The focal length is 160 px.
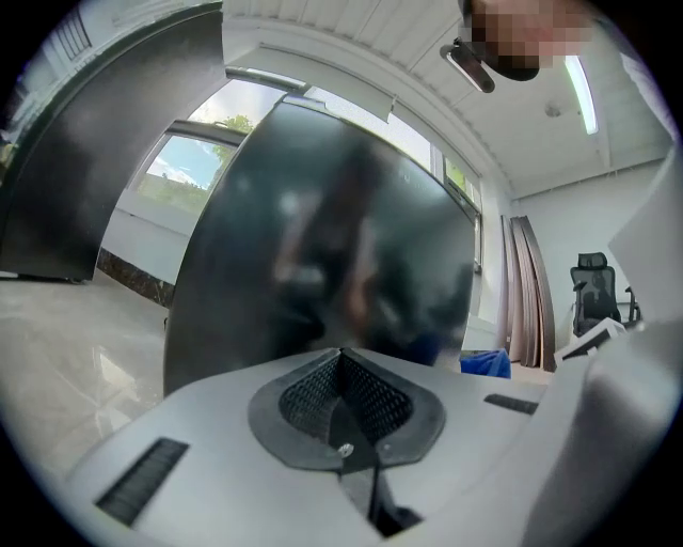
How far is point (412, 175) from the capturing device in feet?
0.645

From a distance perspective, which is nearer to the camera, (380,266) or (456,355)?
(380,266)

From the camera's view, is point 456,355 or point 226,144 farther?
point 226,144

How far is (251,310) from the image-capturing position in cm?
12.5

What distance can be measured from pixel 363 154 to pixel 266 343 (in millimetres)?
230

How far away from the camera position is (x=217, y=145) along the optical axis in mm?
799

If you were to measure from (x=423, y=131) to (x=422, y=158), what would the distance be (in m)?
0.391

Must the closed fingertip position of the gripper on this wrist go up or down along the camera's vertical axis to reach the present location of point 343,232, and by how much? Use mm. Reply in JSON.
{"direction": "up", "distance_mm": 92}

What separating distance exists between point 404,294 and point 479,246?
2.475m

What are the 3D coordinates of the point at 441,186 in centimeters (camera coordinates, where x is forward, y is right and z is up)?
(22.5, 16.6, 14.2)

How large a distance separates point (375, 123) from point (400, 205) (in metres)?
1.776

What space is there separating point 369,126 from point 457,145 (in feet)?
4.966

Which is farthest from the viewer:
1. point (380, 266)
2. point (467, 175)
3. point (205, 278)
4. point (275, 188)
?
point (467, 175)

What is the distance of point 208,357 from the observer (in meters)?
0.109

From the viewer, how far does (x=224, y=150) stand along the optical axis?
0.820 meters

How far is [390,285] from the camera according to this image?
0.175m

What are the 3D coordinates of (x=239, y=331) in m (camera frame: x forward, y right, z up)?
(0.121, -0.088, -0.052)

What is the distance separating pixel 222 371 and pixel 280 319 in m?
0.075

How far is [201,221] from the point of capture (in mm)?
112

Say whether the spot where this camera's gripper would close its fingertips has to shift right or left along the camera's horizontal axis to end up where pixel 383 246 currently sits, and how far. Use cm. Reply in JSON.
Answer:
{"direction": "right", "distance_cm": 3.9}

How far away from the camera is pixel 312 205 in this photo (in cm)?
14.7

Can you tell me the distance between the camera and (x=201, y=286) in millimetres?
111

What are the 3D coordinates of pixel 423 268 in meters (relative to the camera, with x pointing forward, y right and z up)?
(0.196, 0.106, 0.003)

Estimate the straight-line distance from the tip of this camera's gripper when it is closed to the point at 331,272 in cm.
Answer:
6.9

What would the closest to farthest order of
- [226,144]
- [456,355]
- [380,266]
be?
1. [380,266]
2. [456,355]
3. [226,144]

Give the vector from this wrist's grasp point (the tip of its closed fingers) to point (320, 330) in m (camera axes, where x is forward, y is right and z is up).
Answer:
(0.035, -0.027, -0.002)

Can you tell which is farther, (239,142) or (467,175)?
(467,175)
